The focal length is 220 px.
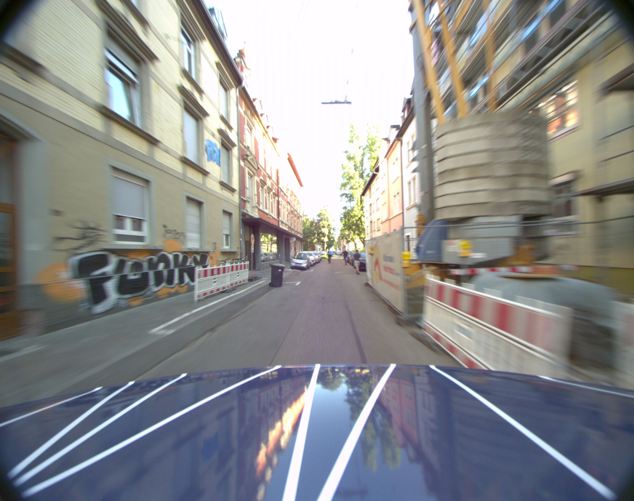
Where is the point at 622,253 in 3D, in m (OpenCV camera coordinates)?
(6.64, 0.00, 4.87)

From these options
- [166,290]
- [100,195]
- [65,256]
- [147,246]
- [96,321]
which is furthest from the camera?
[166,290]

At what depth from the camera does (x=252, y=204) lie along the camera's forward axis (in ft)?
53.5

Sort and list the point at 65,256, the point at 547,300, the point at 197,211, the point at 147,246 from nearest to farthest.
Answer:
the point at 547,300
the point at 65,256
the point at 147,246
the point at 197,211

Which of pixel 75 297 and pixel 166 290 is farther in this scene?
pixel 166 290

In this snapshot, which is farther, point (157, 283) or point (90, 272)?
point (157, 283)

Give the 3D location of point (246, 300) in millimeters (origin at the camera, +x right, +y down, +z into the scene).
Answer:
(-2525, 1659, 7798)

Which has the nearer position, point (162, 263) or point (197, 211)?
point (162, 263)

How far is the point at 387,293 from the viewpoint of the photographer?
5.80 m

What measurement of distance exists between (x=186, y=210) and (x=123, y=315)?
15.4ft

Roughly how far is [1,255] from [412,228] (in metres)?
19.1

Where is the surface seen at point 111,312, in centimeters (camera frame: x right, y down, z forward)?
(-511, 146, 551)

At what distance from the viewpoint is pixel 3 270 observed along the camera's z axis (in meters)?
4.07

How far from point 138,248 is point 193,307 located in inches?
95.9

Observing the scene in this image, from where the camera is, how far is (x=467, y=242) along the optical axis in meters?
5.05

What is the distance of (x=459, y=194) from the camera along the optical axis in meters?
4.96

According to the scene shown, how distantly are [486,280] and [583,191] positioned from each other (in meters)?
4.11

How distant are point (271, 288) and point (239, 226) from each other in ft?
17.8

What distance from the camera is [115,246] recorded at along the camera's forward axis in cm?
604

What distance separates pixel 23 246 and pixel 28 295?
36.4 inches

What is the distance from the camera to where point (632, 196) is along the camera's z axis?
374 centimetres

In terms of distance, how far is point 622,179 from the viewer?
483 centimetres

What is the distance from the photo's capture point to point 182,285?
8.09 meters
